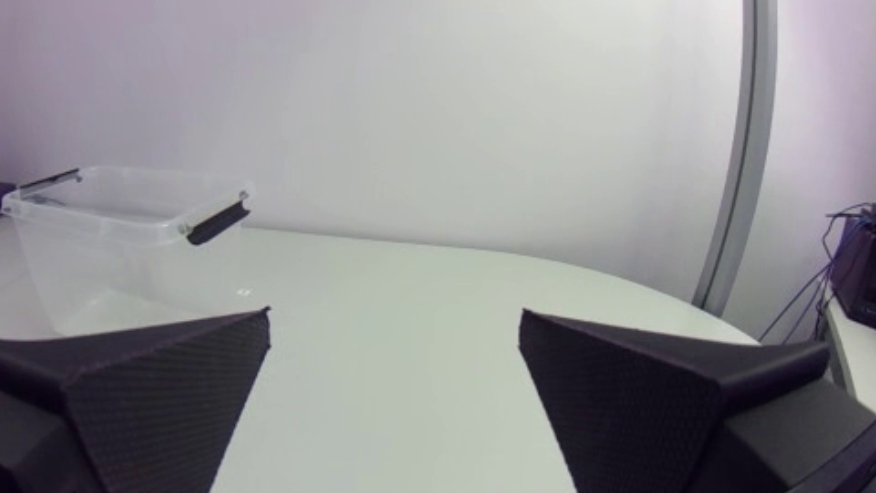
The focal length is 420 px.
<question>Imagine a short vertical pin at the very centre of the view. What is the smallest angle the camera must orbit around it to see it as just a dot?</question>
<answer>69 deg.</answer>
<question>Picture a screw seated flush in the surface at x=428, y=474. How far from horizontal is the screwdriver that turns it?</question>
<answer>90 deg.</answer>
